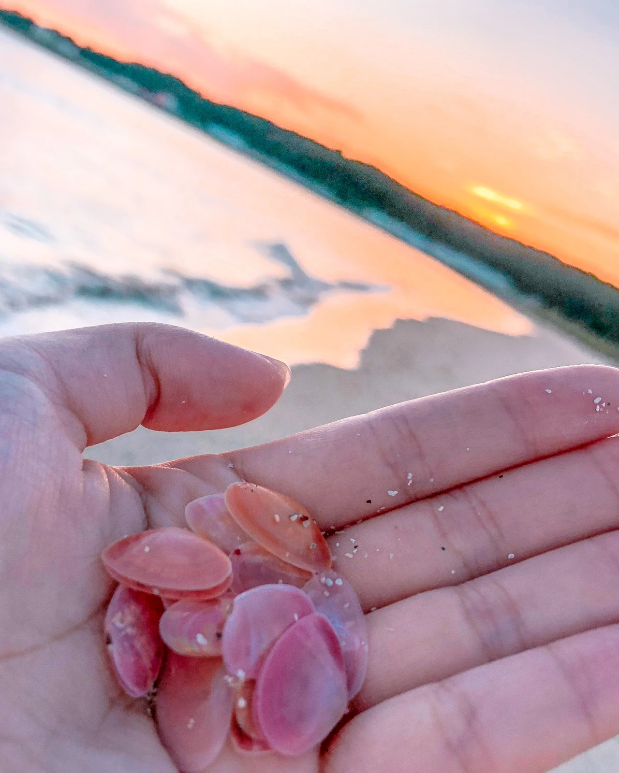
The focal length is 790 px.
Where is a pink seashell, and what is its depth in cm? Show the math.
Position in the image: (302, 686)
Endpoints: (286, 753), (317, 615)
Span in pixels = sqrt((317 - 286)^2 + (753 - 615)^2) = 141 px
True span ≈ 2.9 cm
Distance = focal length * true span / span in pixels = 790 * 2.9 / 141 = 16.2 cm
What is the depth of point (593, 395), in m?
0.220
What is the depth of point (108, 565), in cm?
17.0
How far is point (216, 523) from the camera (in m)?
0.190
